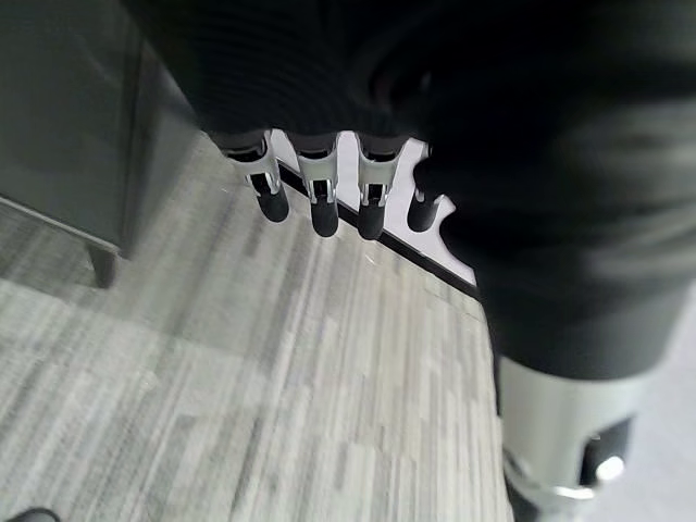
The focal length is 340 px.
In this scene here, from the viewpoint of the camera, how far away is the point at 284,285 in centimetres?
73.5

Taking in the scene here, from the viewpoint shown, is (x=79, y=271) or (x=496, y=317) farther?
(x=79, y=271)

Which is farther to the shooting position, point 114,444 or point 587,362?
point 114,444

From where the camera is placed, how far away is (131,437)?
19.17 inches

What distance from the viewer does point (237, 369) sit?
61.1 cm

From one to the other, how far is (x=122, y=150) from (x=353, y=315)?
2.021 feet

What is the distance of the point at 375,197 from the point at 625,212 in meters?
0.114

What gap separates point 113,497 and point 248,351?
0.882 feet

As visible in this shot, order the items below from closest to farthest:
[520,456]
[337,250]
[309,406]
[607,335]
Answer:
[607,335] < [520,456] < [309,406] < [337,250]

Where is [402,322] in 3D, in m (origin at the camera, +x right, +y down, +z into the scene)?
(0.132, 0.111, 0.921)

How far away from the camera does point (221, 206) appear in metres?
0.714

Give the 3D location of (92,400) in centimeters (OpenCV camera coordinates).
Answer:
(-36.2, 16.5, 47.4)

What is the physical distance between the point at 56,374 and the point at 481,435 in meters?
0.947

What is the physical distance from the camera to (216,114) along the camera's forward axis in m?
0.080

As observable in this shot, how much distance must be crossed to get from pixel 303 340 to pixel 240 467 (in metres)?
0.249

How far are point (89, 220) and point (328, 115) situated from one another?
0.389 meters

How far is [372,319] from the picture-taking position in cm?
85.8

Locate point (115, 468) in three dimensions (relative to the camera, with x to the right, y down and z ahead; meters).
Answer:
(-0.325, 0.255, 0.467)

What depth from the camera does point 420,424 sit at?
82.8 cm

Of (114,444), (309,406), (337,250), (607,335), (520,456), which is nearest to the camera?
(607,335)

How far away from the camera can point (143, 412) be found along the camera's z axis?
50.4 centimetres

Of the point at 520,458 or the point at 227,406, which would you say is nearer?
the point at 520,458

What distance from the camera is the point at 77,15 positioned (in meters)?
0.181
